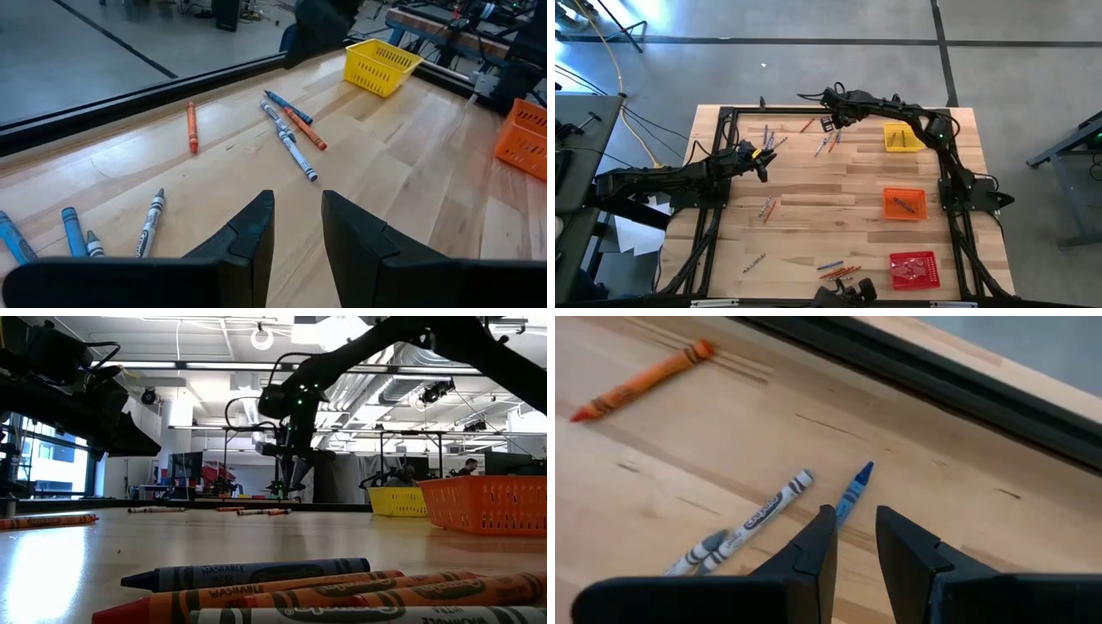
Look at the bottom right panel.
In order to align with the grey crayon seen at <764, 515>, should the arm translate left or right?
Should be left.

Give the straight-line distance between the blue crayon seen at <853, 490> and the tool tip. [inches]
2.0 in.

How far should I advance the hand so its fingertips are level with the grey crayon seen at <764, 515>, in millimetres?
Roughly 46 mm ahead of the tips.

